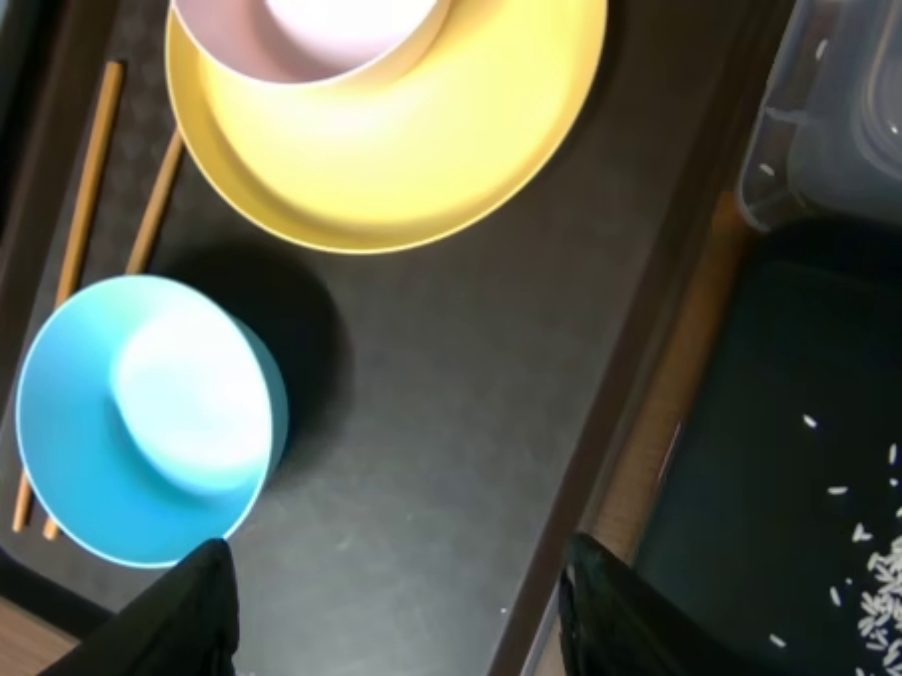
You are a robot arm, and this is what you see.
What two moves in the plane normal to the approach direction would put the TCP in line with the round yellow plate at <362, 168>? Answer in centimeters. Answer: Shift it 1.2 centimeters to the left and 2.8 centimeters up.
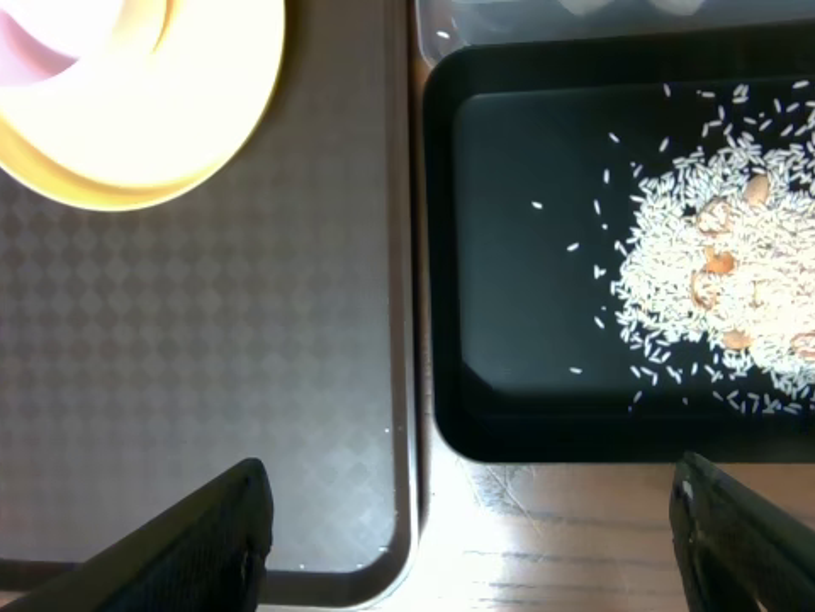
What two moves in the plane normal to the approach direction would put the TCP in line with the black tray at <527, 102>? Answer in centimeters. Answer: Shift it 3.2 centimeters to the right and 4.8 centimeters up.
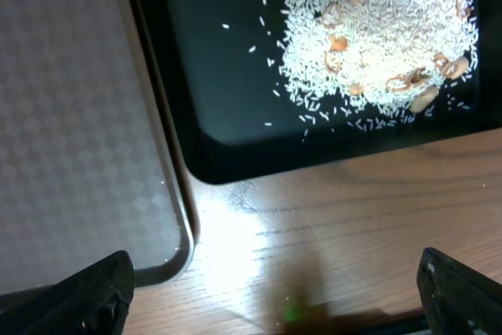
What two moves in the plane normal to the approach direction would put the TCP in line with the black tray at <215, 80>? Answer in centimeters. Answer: Shift it 4.7 centimeters to the left and 3.1 centimeters up.
